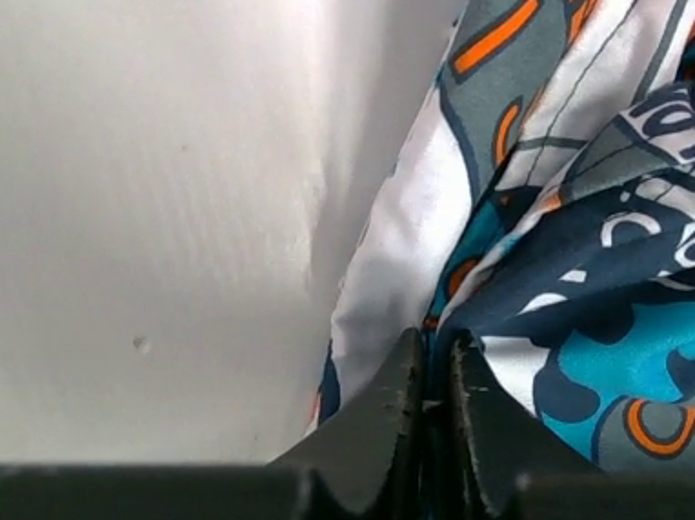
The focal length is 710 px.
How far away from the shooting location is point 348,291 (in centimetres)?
13.4

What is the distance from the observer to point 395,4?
14.8cm

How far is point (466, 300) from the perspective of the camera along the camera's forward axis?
13.6 centimetres

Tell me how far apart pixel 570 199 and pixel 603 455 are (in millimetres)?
55

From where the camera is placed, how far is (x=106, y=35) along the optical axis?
135mm

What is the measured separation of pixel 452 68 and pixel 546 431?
0.229 feet

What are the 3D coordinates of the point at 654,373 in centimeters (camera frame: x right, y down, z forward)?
(6.6, 2.4, 14.4)

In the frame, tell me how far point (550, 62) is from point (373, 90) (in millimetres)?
37

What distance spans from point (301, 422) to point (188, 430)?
0.076 feet

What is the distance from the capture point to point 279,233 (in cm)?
14.8

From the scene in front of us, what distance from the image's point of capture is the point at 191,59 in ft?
0.456

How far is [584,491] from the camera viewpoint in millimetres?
32

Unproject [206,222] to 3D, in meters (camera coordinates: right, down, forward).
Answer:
(-0.027, -0.007, 0.143)

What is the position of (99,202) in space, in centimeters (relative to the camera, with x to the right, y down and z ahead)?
(-4.5, -1.1, 13.8)

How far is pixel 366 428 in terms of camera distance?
9.4cm

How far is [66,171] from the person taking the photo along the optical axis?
0.445 ft
